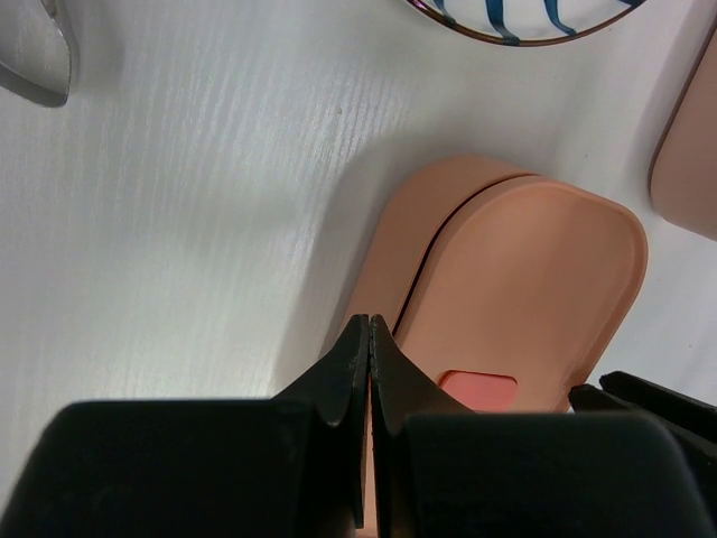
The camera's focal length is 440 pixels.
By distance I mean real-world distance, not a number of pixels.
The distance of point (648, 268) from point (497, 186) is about 196 millimetres.
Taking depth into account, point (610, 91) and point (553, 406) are 152 millimetres apart.
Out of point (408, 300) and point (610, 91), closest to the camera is point (408, 300).
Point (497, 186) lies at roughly 149 millimetres from the camera.
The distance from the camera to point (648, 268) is 283 millimetres.
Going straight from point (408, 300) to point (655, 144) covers 182 millimetres.
